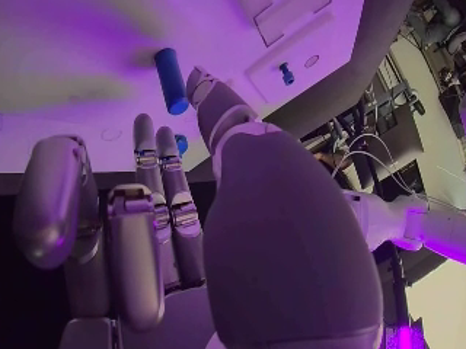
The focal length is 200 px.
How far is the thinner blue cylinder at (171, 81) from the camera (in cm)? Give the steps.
Real size ≈ 4.2 cm
Edge pixels: (164, 50), (179, 113)
Apparent size = √((179 - 164)² + (113 - 50)²) = 65 px
Distance from the camera = focal length · real size / apparent size = 200 · 4.2 / 65 = 12.9 cm
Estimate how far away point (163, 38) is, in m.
0.128
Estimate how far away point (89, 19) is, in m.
0.088
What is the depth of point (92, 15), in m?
0.087
